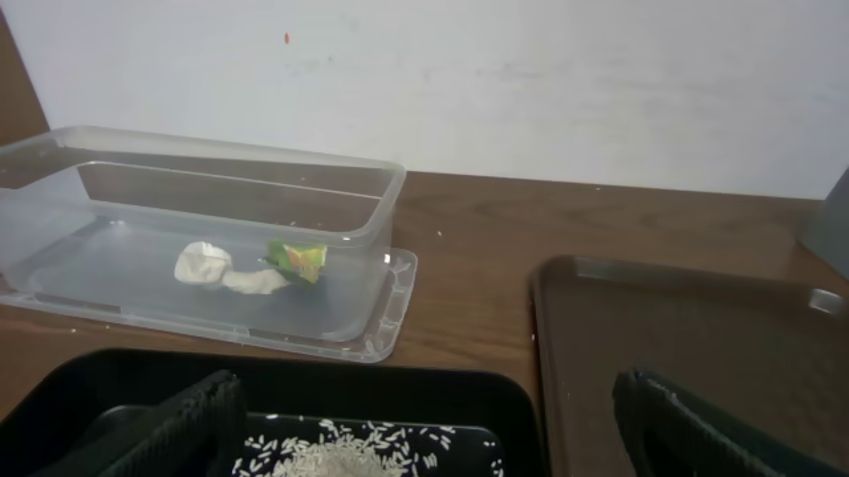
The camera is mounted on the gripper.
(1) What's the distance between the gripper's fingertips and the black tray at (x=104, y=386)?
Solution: Around 25.9 centimeters to the black tray at (x=104, y=386).
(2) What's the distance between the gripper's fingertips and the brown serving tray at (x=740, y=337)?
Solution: Around 37.2 centimeters to the brown serving tray at (x=740, y=337).
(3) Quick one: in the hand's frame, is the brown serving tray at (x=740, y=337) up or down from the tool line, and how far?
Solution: The up/down offset of the brown serving tray at (x=740, y=337) from the tool axis, in the gripper's own frame, is 15.7 centimeters down.
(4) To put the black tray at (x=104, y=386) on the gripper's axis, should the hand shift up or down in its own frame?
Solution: In the gripper's frame, the vertical direction toward the black tray at (x=104, y=386) is down.
